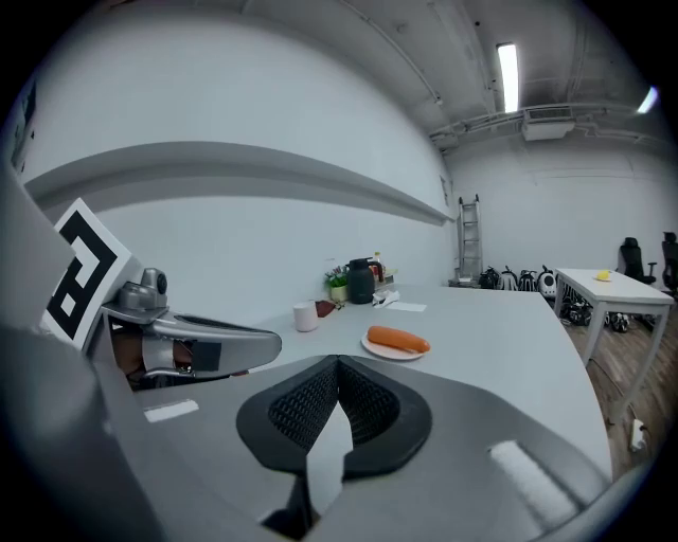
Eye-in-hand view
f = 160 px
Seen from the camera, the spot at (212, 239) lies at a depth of 52 cm.
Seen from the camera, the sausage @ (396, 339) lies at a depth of 35 cm.
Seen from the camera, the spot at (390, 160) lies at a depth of 108 cm.
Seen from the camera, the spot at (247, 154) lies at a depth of 50 cm.
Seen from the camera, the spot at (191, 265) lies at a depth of 47 cm.
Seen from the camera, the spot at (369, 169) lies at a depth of 90 cm.
